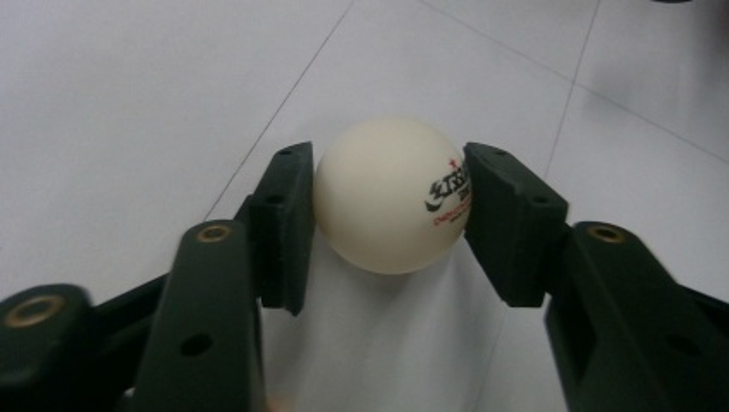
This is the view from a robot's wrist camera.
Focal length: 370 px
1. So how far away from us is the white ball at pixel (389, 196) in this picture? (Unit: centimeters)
7.1 centimeters
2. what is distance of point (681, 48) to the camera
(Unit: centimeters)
17.0 centimeters
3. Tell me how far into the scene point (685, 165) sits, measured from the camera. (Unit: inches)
5.7 inches
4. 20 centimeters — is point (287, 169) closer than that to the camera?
yes
